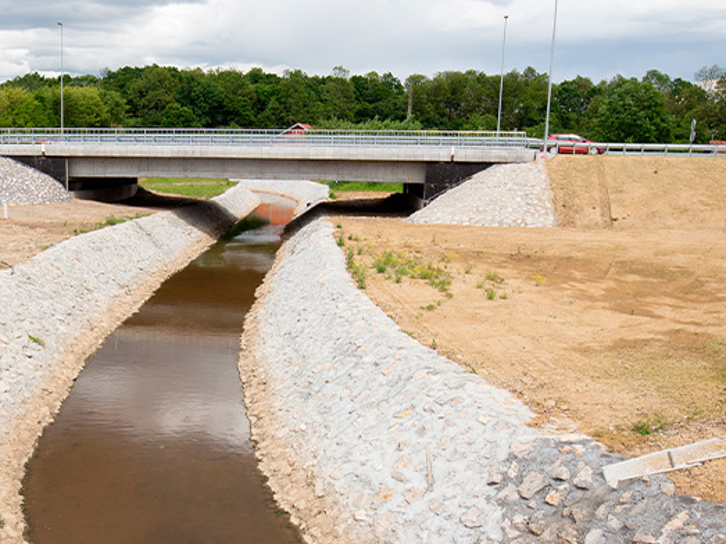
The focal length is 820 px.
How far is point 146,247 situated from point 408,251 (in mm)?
13403

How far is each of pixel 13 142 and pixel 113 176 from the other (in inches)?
323

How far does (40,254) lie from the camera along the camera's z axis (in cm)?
3033

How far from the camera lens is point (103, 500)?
15.1 m

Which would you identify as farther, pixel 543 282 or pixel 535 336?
pixel 543 282

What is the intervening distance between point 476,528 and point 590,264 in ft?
75.2

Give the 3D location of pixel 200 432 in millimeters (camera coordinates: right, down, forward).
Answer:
(-3848, 3788, 18969)

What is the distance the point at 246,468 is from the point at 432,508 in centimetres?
500

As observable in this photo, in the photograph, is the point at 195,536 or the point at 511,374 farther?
the point at 511,374

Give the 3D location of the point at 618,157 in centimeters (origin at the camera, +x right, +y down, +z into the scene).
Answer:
(1540, -709, 5406)

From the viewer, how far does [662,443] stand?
46.1 feet

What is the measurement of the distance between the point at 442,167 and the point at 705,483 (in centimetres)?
4141

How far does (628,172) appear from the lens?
51.8 m

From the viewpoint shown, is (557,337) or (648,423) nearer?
(648,423)

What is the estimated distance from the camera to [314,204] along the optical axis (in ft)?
222

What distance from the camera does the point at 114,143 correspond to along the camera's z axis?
54.4m

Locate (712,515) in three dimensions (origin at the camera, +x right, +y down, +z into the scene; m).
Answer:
(4.44, 3.16, 11.57)

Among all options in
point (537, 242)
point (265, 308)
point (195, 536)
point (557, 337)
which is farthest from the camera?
point (537, 242)

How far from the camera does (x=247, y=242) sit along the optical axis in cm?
5230

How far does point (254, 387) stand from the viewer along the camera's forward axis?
877 inches

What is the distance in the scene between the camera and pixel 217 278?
3831cm

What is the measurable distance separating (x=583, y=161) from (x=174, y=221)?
25257 millimetres

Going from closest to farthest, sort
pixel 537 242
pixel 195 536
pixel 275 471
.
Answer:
pixel 195 536
pixel 275 471
pixel 537 242
